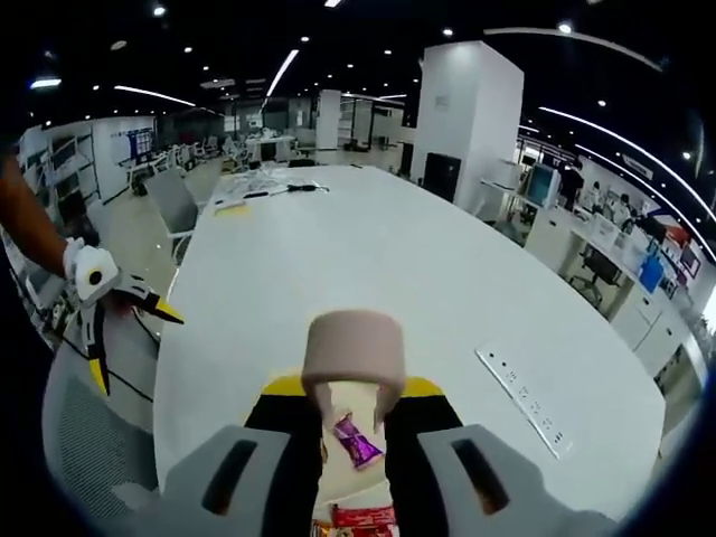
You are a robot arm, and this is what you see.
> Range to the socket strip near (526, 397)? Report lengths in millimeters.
301 mm.
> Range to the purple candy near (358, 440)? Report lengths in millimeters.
244 mm.
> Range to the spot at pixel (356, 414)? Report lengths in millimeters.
289 mm.
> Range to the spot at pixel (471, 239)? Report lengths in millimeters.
808 mm.
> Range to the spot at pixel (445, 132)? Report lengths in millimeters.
2466 mm.
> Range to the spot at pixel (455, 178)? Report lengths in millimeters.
2480 mm.
